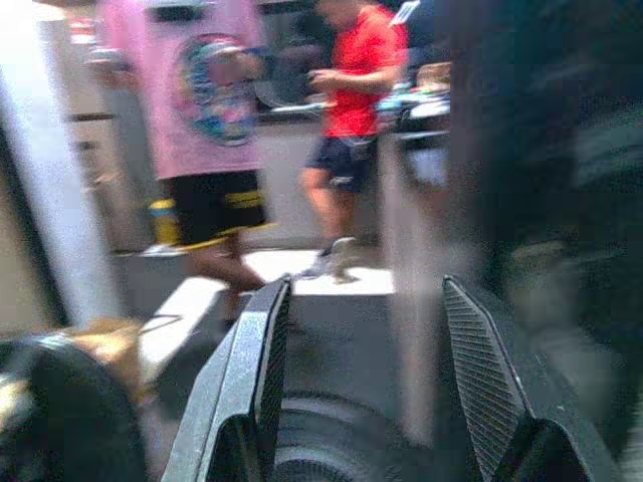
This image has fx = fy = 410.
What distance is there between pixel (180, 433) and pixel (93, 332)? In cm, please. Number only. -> 104.8
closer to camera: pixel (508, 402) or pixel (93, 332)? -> pixel (508, 402)
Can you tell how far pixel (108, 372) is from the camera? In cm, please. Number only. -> 44.4
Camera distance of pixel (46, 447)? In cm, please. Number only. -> 42.0
